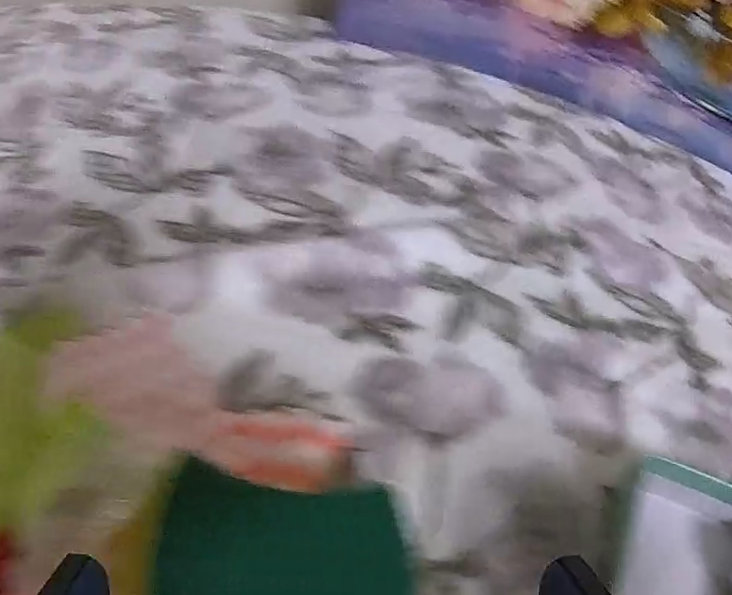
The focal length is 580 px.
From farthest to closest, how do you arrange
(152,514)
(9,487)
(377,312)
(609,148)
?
(609,148) > (377,312) > (9,487) > (152,514)

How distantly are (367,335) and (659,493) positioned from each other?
0.160m

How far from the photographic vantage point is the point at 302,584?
16.0 cm

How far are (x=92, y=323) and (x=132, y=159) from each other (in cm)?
13.0

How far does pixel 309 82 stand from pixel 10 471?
320mm

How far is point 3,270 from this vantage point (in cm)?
28.1

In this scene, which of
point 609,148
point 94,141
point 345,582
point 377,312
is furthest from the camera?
point 609,148

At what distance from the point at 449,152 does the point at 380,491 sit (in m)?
0.239

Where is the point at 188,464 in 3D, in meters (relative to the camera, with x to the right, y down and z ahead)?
(-0.052, 0.048, 0.157)

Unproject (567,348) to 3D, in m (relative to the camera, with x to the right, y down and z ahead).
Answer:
(0.103, 0.023, 0.282)

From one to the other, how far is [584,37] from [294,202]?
0.258 m

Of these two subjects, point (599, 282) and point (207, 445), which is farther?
point (599, 282)

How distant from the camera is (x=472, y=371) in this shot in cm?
26.9

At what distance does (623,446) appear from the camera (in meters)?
0.253

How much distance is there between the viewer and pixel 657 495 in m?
0.236

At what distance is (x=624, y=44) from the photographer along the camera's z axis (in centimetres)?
37.7

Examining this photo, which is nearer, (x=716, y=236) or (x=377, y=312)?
(x=377, y=312)

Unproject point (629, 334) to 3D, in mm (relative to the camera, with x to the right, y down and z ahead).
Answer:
(144, 15, 293)

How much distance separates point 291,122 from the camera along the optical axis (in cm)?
36.9

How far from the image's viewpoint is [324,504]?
179mm

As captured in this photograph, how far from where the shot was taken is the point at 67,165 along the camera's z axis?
334mm

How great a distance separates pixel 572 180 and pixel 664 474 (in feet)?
0.680

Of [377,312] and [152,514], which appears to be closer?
[152,514]
